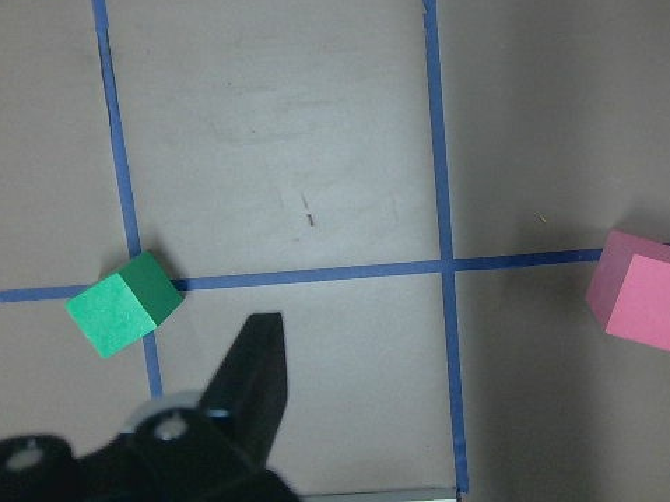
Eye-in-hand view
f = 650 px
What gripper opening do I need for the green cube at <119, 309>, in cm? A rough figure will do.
5 centimeters
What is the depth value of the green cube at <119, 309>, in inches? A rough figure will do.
18 inches
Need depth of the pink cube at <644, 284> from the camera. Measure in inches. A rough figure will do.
17 inches
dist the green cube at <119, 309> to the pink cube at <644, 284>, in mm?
361 millimeters
